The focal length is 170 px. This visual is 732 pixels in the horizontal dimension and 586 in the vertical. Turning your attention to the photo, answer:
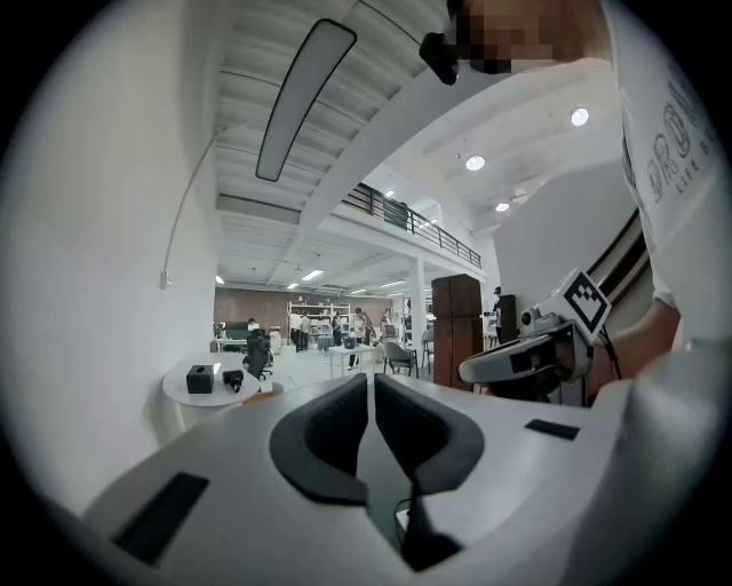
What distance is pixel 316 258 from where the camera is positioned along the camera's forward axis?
4206 millimetres

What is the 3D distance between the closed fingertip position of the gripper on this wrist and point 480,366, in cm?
11.8

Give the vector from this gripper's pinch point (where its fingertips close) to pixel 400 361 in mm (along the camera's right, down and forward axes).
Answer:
(474, 935, 2250)

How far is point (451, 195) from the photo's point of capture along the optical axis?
567.6cm

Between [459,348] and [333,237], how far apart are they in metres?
2.458

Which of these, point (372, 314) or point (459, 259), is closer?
point (459, 259)

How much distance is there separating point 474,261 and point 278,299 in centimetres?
811.9

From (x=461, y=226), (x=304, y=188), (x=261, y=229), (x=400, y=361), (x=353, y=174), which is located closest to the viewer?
(x=353, y=174)

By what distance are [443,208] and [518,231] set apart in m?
5.145

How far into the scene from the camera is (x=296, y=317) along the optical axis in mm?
6040

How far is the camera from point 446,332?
0.600m

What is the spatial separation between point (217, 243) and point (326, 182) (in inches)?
78.12

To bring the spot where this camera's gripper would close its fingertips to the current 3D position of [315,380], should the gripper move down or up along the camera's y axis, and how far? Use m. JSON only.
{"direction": "down", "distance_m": 1.857}

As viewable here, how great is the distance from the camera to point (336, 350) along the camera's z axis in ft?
10.609

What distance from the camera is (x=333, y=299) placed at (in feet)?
21.324

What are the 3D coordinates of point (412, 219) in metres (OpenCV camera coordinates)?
(1.130, -1.841, 4.073)

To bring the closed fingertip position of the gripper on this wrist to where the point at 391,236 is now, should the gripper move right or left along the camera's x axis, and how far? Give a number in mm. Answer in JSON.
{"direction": "right", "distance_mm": 460}

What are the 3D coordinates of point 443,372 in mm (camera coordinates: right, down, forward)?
(288, 305, 592)

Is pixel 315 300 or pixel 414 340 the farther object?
pixel 315 300

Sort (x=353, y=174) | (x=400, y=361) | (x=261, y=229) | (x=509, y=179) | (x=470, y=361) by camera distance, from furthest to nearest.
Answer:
(x=509, y=179) > (x=261, y=229) > (x=400, y=361) > (x=353, y=174) > (x=470, y=361)

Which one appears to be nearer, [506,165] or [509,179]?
[506,165]

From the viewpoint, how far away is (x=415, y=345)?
3.523m

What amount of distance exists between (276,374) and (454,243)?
668.9 centimetres

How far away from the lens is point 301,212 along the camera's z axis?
2243 mm

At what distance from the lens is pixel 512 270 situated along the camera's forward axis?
144.3 cm

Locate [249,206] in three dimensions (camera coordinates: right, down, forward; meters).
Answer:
(-1.507, -1.104, 1.838)

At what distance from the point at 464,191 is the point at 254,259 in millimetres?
7556
